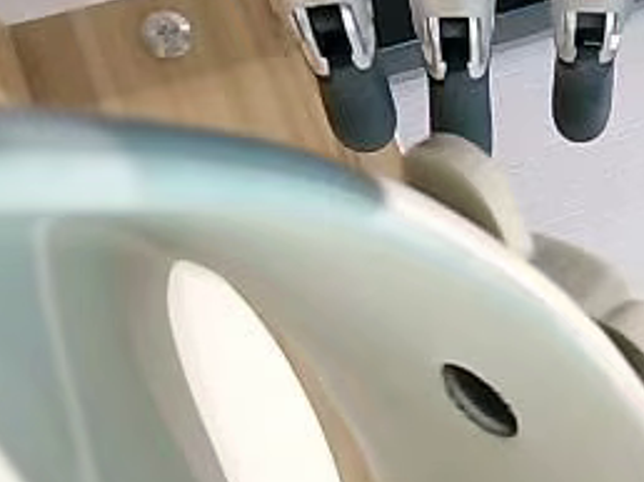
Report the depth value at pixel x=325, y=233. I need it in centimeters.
7.6 centimeters.
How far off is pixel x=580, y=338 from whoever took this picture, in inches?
2.9 inches.
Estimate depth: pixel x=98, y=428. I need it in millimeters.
104 millimeters.
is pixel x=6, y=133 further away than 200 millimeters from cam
No.
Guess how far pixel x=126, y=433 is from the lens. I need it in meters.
0.108 meters.
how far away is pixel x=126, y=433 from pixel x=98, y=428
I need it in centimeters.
0.5 centimeters.
